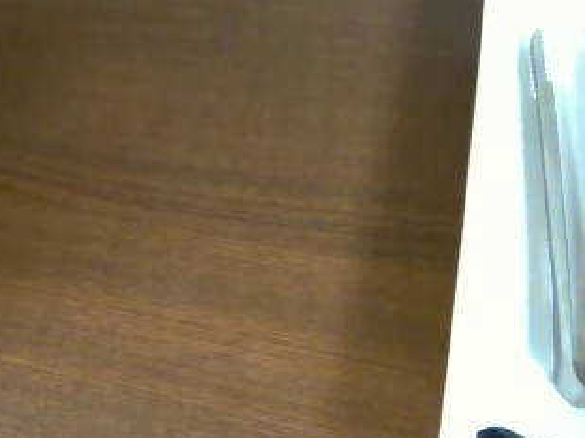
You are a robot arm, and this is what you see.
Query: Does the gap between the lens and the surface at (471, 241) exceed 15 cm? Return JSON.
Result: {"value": true}
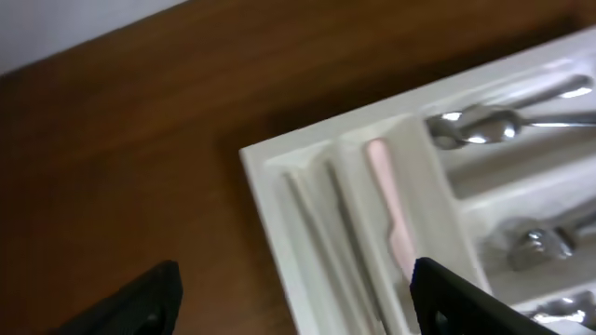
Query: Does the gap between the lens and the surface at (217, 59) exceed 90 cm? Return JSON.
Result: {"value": false}
